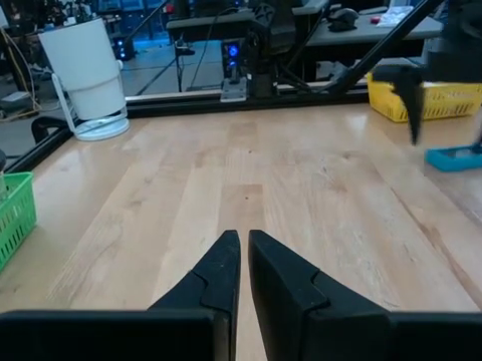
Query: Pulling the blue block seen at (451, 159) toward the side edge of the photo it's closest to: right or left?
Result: right
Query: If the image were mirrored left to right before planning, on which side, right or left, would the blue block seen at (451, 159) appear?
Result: left
